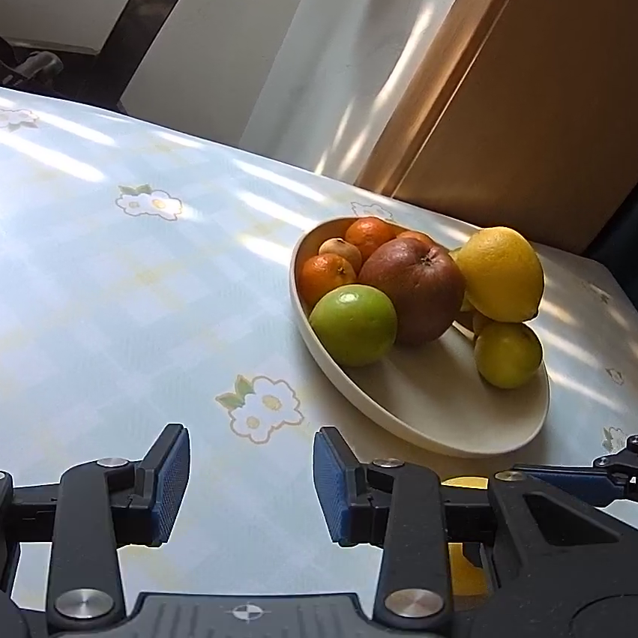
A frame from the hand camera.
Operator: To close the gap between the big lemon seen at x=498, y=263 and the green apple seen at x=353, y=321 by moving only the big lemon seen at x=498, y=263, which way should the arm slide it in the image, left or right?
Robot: left
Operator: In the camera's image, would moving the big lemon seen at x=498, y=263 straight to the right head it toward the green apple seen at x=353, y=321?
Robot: no
